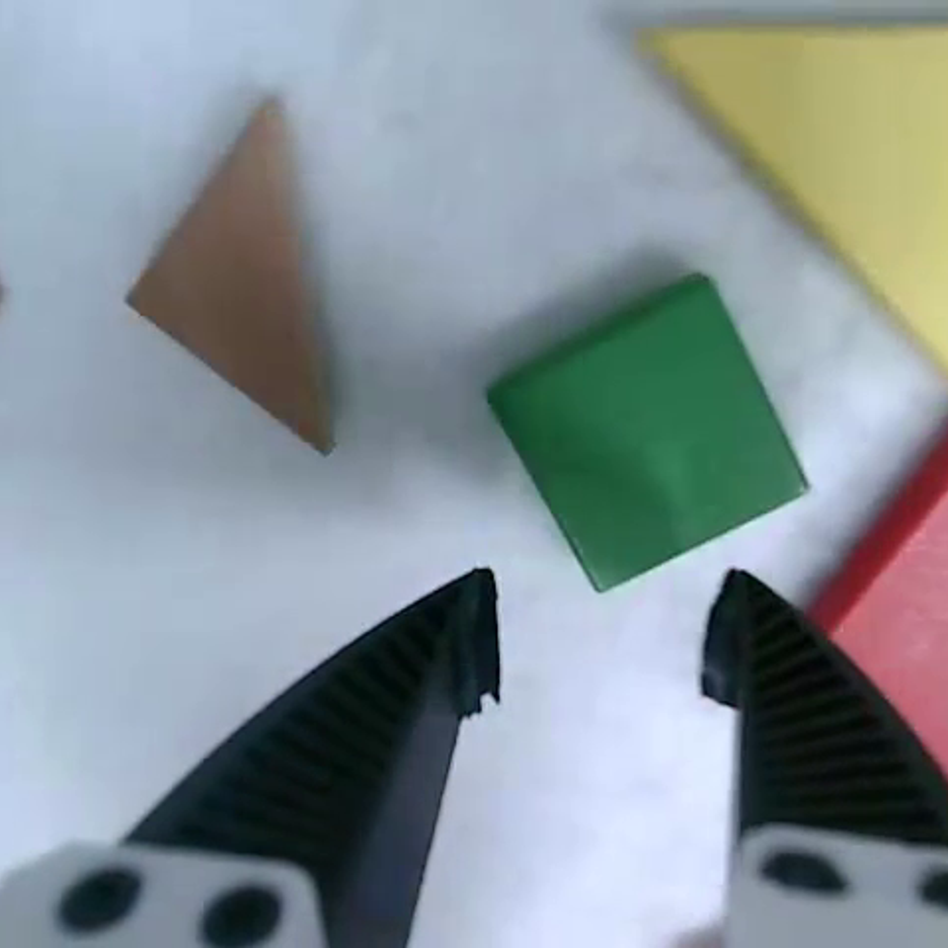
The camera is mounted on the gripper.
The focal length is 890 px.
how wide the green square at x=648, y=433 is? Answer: 3.6 centimetres.
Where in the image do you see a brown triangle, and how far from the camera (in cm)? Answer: x=245, y=277, 11.9 centimetres
